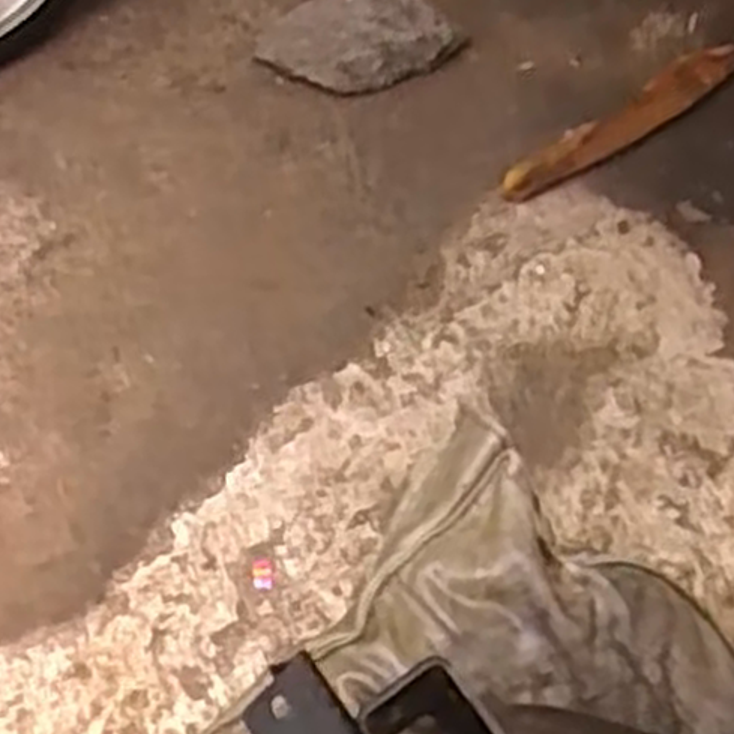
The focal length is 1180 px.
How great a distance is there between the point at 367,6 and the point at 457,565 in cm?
99.4

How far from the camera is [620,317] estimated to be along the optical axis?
1473mm

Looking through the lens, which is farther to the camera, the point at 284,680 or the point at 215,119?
the point at 215,119

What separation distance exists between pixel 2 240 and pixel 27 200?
2.60 inches

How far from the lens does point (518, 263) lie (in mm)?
1497

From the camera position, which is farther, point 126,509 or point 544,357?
point 544,357

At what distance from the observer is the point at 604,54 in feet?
5.408

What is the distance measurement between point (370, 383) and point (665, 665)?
73.6 cm

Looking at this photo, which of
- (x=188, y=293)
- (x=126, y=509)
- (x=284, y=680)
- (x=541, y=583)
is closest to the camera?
(x=284, y=680)

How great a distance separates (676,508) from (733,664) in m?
0.673

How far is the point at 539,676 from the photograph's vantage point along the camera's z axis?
69.8 cm

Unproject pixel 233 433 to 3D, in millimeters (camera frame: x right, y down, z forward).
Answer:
(-156, 77, 1365)

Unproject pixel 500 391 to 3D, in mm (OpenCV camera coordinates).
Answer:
(158, 28, 1425)

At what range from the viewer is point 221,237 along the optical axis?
1487mm

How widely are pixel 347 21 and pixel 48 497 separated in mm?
715

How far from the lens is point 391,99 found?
158.2 centimetres

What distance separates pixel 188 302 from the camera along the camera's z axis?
1.433 meters

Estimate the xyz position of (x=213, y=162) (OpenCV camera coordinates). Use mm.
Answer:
(-200, -267, 1519)

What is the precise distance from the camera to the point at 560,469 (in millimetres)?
1394

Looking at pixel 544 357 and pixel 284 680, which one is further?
pixel 544 357

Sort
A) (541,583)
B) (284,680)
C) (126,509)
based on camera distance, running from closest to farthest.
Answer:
1. (284,680)
2. (541,583)
3. (126,509)

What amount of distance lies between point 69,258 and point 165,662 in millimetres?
506

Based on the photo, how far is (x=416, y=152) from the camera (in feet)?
5.105
